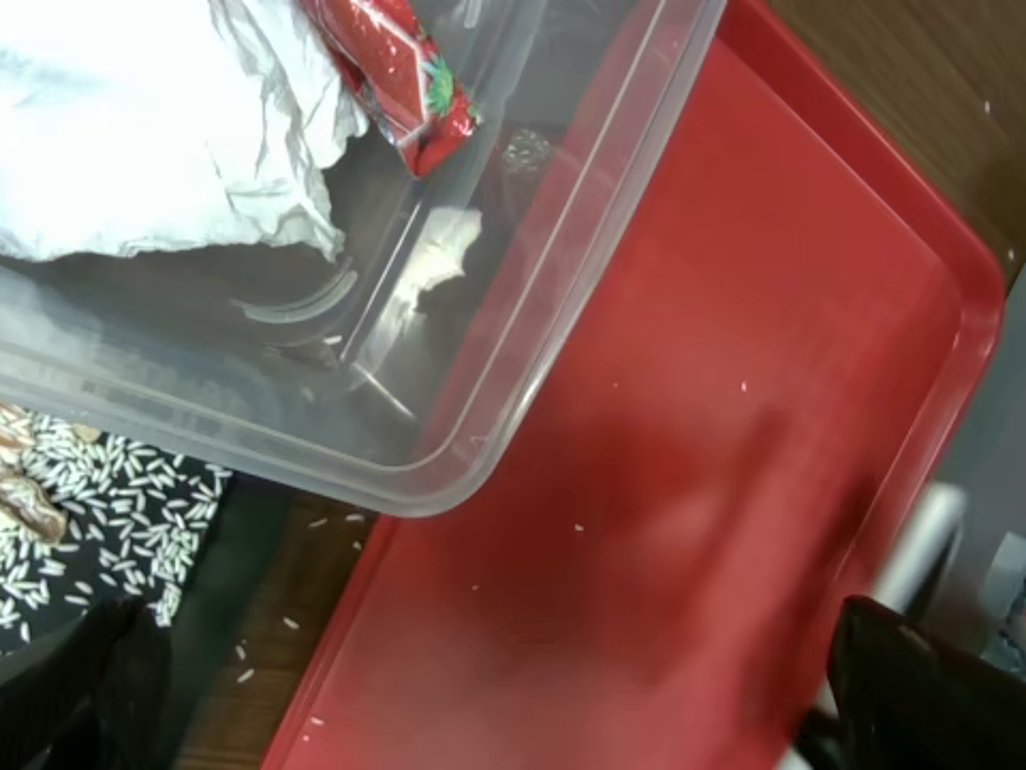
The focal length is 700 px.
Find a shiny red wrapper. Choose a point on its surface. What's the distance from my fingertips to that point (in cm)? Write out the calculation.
Where the fingertips would meet: pixel (493, 632), depth ≈ 9.5 cm
Shiny red wrapper: pixel (394, 75), depth ≈ 20.3 cm
Forward = object depth − fingertip depth = 20.3 − 9.5 = 10.8 cm
Right of the fingertips ≈ -3.0 cm
Down from the fingertips ≈ -12.5 cm
Distance = √(forward² + right² + down²) = √(10.8² + (-3.0)² + (-12.5)²) = 16.8 cm
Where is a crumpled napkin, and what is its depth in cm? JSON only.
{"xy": [52, 108], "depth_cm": 16.7}
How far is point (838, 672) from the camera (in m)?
0.094
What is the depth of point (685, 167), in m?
0.286
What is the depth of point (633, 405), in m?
0.303
